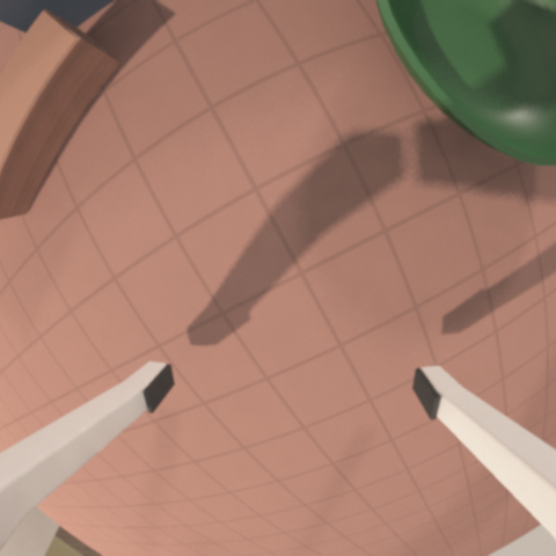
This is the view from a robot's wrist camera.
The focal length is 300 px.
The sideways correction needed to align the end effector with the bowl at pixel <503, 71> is 8.9 cm to the right.
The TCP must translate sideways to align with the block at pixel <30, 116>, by 9.0 cm to the left.
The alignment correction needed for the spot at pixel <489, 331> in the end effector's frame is 9.4 cm to the right and 0.7 cm up.
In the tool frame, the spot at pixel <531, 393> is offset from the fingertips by 14.7 cm to the right, 4.1 cm down and 3.2 cm forward.
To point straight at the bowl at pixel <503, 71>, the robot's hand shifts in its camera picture up.
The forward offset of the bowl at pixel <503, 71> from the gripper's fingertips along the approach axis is 0.7 cm.
